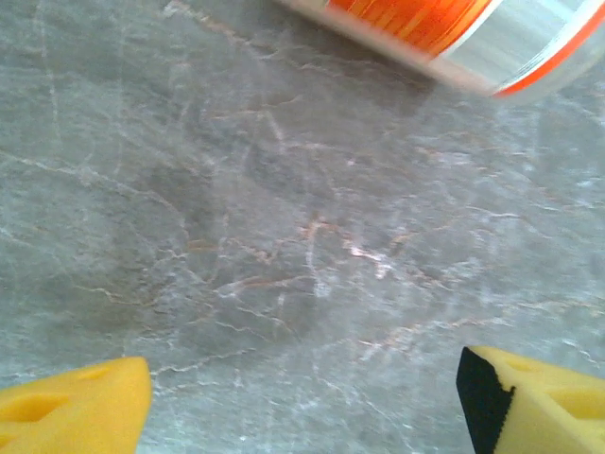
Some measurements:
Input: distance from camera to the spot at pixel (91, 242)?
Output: Roughly 106 mm.
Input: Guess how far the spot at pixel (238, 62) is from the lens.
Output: I'd say 117 mm.
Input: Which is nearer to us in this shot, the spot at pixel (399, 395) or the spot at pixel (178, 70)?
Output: The spot at pixel (178, 70) is in front.
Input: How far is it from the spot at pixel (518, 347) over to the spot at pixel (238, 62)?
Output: 166 mm or so.
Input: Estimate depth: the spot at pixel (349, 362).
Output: 138 mm, roughly.
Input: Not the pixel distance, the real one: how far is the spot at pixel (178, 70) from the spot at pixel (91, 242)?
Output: Somewhere around 57 mm.
